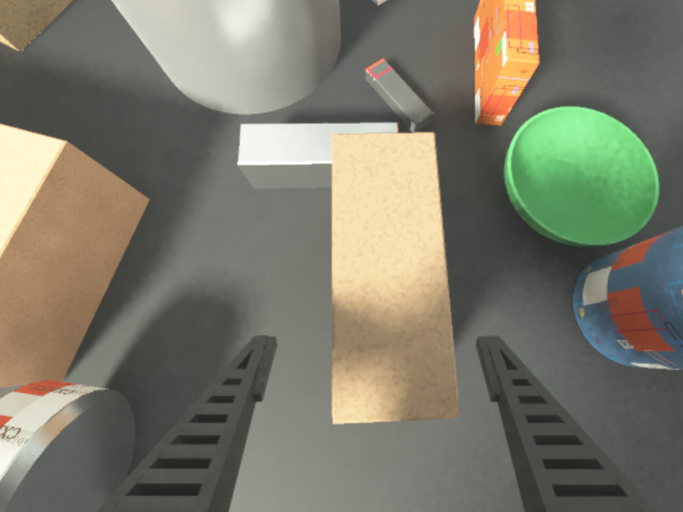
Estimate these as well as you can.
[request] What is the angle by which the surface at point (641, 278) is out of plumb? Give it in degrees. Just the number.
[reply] 0
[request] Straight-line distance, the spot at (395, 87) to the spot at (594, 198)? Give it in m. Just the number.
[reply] 0.151
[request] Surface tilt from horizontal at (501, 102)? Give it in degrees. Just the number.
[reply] 90
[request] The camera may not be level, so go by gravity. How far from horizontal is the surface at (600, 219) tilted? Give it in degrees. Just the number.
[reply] 43
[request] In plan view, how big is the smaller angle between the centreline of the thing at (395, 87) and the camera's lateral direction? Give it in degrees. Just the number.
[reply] 54
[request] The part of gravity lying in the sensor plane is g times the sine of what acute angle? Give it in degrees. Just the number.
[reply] 14
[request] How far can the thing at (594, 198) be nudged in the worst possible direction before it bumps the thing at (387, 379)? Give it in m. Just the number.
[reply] 0.053
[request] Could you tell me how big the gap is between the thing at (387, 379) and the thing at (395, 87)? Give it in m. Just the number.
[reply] 0.053
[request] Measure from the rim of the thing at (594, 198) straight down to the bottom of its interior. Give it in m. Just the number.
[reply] 0.030
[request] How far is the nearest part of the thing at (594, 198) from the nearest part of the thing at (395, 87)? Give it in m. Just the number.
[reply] 0.056
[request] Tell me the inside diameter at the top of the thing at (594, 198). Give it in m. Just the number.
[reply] 0.084
